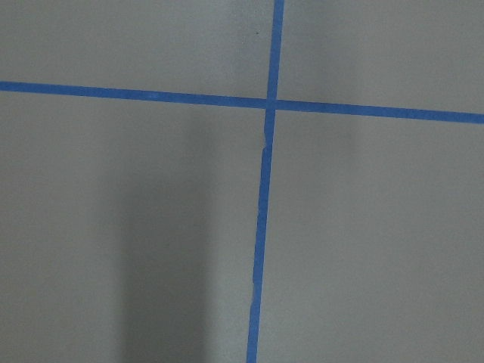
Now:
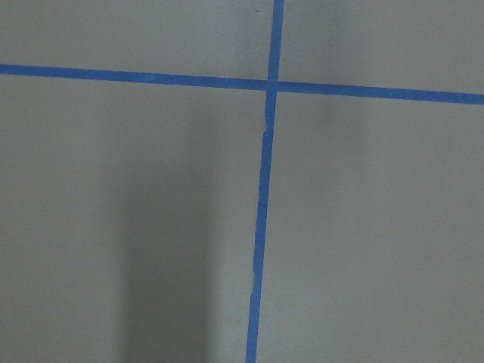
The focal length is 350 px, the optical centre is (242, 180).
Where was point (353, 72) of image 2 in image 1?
[348, 91]
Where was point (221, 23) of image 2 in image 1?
[222, 44]
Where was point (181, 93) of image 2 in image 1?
[183, 110]
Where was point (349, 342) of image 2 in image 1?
[345, 351]
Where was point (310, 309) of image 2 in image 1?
[308, 319]
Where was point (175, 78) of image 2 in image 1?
[177, 96]
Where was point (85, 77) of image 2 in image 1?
[90, 95]
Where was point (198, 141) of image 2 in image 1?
[200, 156]
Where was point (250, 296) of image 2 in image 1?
[250, 307]
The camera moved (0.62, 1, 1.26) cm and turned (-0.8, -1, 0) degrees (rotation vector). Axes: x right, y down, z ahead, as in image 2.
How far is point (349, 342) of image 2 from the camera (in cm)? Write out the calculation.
In image 1: (345, 351)
Lens distortion: small
With the camera's turn undone = (345, 351) rotated by (0.8, 1, 0) degrees = (351, 346)
Parallax in y = 346 − 342 = 4 px, too small to triangulate
Depth ≈ 34.1 cm
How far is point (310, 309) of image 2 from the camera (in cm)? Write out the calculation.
In image 1: (308, 319)
Lens distortion: small
With the camera's turn undone = (308, 319) rotated by (0.8, 1, 0) degrees = (314, 314)
Parallax in y = 314 − 309 = 5 px, too small to triangulate
Depth ≈ 34.2 cm
